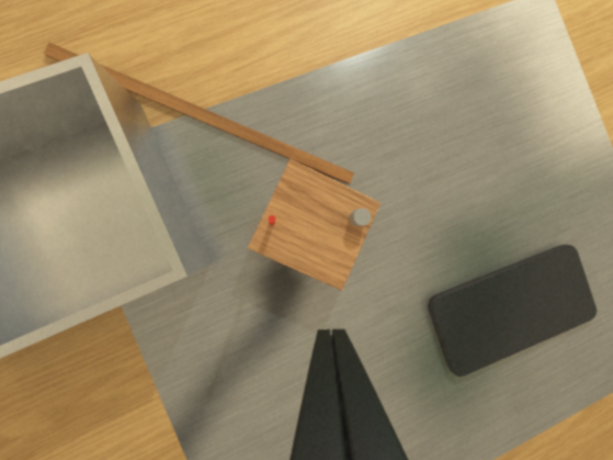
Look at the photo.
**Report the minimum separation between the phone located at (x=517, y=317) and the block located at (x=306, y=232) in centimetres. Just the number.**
8.4

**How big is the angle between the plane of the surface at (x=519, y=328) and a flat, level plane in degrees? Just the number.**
0

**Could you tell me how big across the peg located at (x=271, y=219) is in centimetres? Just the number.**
0.4

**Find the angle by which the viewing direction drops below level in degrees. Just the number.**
84

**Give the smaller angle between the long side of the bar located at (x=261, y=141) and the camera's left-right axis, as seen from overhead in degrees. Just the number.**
22

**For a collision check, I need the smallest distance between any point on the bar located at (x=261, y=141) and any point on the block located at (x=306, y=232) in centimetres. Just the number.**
0.7

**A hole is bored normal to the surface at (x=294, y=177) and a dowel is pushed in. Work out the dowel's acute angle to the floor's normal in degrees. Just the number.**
0

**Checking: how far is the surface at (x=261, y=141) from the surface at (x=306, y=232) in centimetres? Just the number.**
8.8

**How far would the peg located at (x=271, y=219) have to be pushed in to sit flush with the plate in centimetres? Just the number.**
6.7

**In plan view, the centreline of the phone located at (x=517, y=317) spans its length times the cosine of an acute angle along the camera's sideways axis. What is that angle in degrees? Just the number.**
19

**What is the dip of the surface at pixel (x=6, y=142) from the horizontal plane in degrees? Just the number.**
90

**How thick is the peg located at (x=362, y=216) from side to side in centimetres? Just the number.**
1.3

